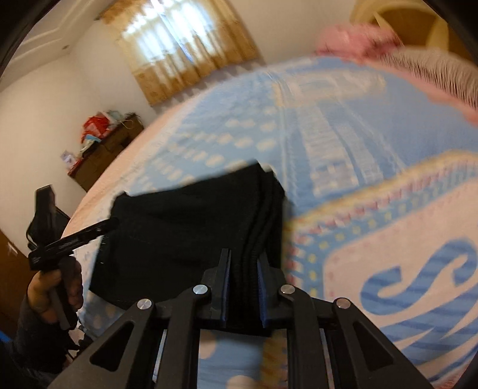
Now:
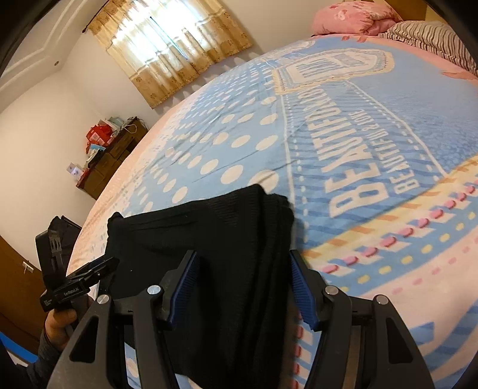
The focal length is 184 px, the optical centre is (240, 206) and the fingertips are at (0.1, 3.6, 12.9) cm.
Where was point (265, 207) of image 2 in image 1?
[263, 183]
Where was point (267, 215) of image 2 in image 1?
[264, 189]
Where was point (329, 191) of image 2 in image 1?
[314, 180]
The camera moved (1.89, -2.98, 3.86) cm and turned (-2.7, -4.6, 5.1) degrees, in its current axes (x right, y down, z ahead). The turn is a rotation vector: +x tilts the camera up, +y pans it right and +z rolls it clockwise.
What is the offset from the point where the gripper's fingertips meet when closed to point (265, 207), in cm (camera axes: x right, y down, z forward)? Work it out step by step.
In image 1: (263, 183)
Lens distortion: small
Without the rotation = (263, 183) rotated by (2.7, 4.6, -5.1) degrees = (276, 171)
Shift in y = 171 − 207 = -36 px
Pixels from centre = 171 − 206 = -35 px
Depth = (focal length × move down − pixels from centre × move ahead) ÷ shift = (184 × (-2.98) − (-35) × 3.86) ÷ (-36) = (-548.32 − (-135.1)) ÷ (-36) = -413.22 ÷ (-36) = 11.5 cm
Right of the camera = (x − centre x) × depth ÷ focal length = (265 − 240) × 11.5 ÷ 184 = 1.6 cm
Down from the camera = (y − centre y) × depth ÷ focal length = (207 − 206) × 11.5 ÷ 184 = 0.1 cm
Offset = (right, down, depth) − fingertips = (1.6, 0.1, 11.5) − (0.1, 3.6, 12.9) = (1.5, -3.5, -1.4) cm
Between the fingers? no
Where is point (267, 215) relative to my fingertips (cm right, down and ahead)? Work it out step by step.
In image 1: (264, 189)
Lens distortion: small
Without the rotation = (264, 189) rotated by (2.7, 4.6, -5.1) degrees = (277, 177)
Shift in y = 177 − 215 = -38 px
Pixels from centre = 177 − 206 = -29 px
Depth = (focal length × move down − pixels from centre × move ahead) ÷ shift = (184 × (-2.98) − (-29) × 3.86) ÷ (-38) = (-548.32 − (-111.94)) ÷ (-38) = -436.38 ÷ (-38) = 11.5 cm
Right of the camera = (x − centre x) × depth ÷ focal length = (267 − 240) × 11.5 ÷ 184 = 1.7 cm
Down from the camera = (y − centre y) × depth ÷ focal length = (215 − 206) × 11.5 ÷ 184 = 0.6 cm
Offset = (right, down, depth) − fingertips = (1.7, 0.6, 11.5) − (0.1, 3.6, 12.9) = (1.6, -3.0, -1.4) cm
Between the fingers? no
